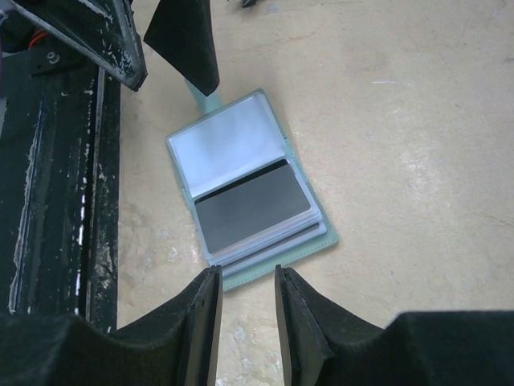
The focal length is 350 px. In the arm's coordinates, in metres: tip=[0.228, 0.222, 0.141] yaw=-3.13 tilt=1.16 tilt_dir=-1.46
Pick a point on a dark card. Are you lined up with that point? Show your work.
Dark card: pixel (253, 207)
Spot straight below the gripper: (285, 313)
Error right in the image ≈ -0.019 m
Error up in the image ≈ 0.079 m
Image right, in the arm's axes = (cos(yaw), sin(yaw)) = (cos(-3.13), sin(-3.13)) = (-1.000, -0.012)
Image up, in the arm's axes = (-sin(yaw), cos(yaw)) = (0.012, -1.000)
Move = error right * image right + error up * image up = -0.019 * (-1.000, -0.012) + 0.079 * (0.012, -1.000) = (0.020, -0.079) m
Goal = tip + move = (0.228, 0.222) + (0.020, -0.079) = (0.248, 0.143) m
Distance to move = sqrt(0.020^2 + (-0.079)^2) = 0.081 m
Lined up (within 0.02 m)? 0.081 >= 0.02, so no
